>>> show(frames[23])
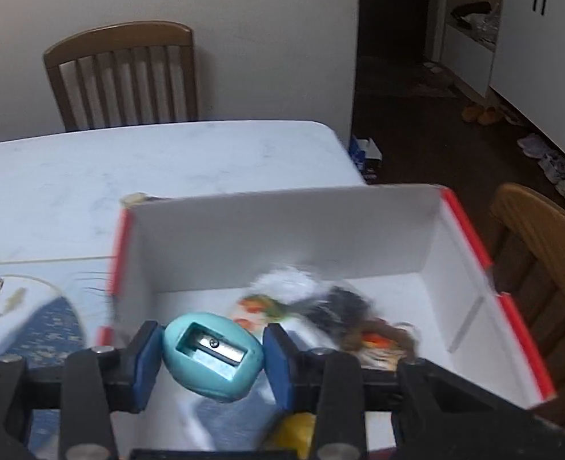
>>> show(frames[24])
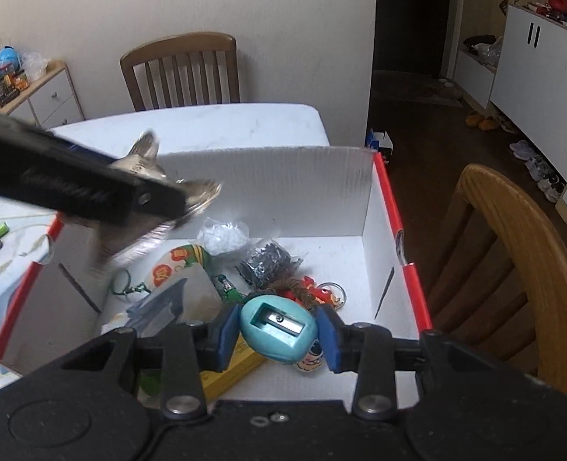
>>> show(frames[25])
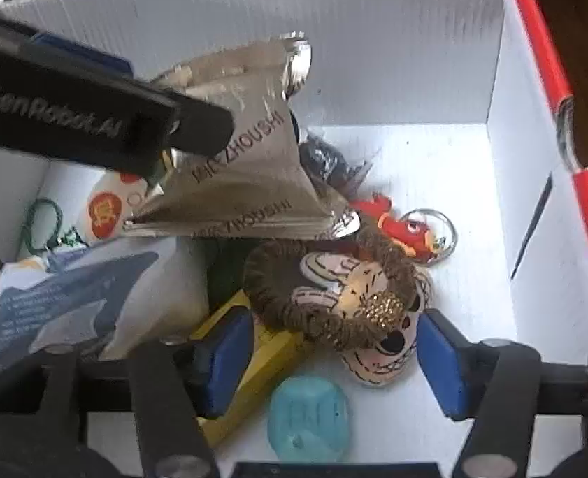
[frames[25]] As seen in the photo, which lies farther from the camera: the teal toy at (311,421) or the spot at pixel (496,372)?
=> The teal toy at (311,421).
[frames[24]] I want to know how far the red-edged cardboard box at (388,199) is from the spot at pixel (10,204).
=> Approx. 60.4 centimeters.
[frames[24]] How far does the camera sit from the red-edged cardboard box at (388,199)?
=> Approx. 23.1 centimeters.
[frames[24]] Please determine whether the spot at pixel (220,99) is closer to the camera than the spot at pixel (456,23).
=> Yes.
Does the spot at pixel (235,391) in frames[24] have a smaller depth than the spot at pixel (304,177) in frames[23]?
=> Yes.
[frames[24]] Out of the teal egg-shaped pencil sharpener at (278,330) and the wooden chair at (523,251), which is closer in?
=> The teal egg-shaped pencil sharpener.
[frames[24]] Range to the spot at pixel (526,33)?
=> Approx. 132.9 centimeters.
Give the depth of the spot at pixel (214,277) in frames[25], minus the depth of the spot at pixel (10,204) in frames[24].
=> -22.0 centimeters.
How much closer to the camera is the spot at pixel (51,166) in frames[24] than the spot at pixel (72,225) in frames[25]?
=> 19.9 centimeters.
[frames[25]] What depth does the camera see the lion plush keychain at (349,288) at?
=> Approx. 19.3 centimeters.
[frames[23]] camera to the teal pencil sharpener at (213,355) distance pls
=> Approx. 12.9 centimeters.
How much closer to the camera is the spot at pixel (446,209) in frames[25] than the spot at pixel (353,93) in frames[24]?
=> 101.0 centimeters.
